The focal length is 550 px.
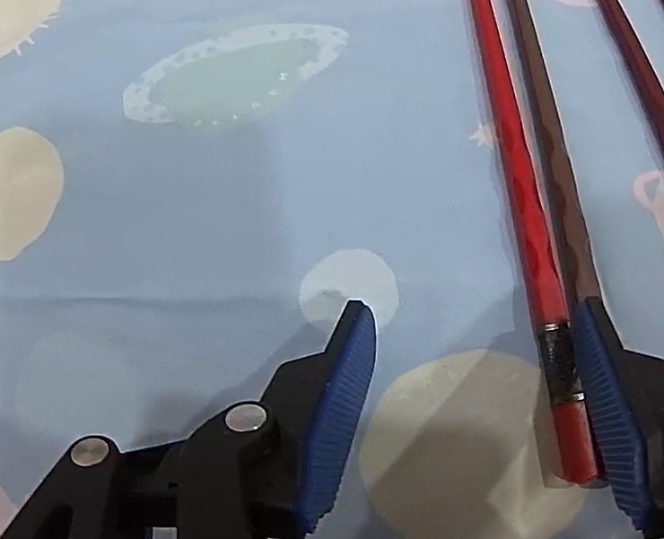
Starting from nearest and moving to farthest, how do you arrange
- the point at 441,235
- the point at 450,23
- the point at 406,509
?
1. the point at 406,509
2. the point at 441,235
3. the point at 450,23

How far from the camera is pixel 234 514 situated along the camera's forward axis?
6.9 centimetres

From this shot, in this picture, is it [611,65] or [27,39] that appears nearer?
[611,65]

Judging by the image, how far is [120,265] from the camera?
147 millimetres

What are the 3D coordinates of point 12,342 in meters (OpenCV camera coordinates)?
(-0.096, 0.025, 0.143)

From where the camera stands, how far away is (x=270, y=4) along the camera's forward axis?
6.85 inches

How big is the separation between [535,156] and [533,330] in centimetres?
5.0

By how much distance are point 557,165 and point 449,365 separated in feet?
0.206

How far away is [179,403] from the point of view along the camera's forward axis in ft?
0.437

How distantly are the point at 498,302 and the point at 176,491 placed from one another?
89 mm

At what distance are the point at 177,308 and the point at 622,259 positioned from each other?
0.118m

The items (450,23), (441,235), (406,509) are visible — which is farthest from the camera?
(450,23)

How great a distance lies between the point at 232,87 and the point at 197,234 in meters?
0.049

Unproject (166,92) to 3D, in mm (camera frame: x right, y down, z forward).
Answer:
(-55, -53, 165)

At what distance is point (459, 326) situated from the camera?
13.2 cm

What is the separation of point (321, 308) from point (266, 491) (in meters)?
0.065

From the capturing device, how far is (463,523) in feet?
0.383

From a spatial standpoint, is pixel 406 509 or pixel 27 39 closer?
pixel 406 509

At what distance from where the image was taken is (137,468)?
0.282 ft

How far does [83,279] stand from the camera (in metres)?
0.147

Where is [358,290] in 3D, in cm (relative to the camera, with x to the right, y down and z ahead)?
(0.6, 0.5, 13.8)

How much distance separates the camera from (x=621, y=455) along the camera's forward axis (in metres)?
0.078

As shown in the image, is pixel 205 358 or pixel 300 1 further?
pixel 300 1
